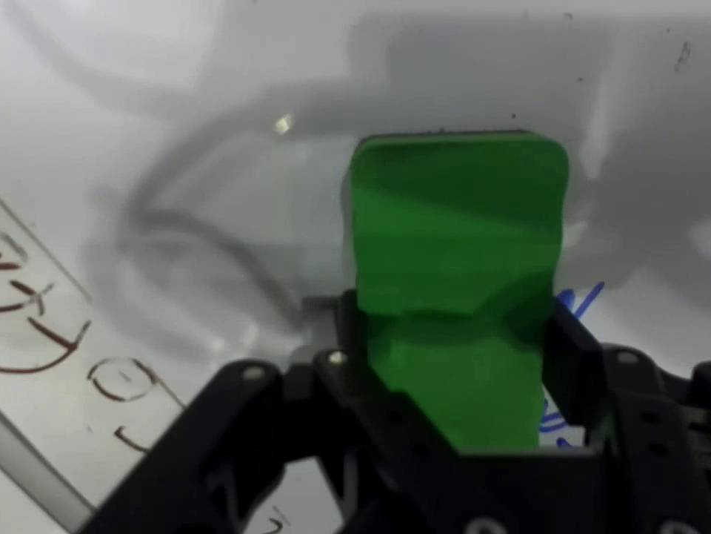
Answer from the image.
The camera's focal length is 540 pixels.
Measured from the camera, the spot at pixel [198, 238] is 16.8 cm away.
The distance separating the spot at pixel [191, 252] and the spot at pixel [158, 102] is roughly 4.5 cm.
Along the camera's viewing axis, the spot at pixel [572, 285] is 18.2 cm out.
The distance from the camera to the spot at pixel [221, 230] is 16.8 cm.
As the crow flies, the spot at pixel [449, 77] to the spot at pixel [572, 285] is 8.0 cm.
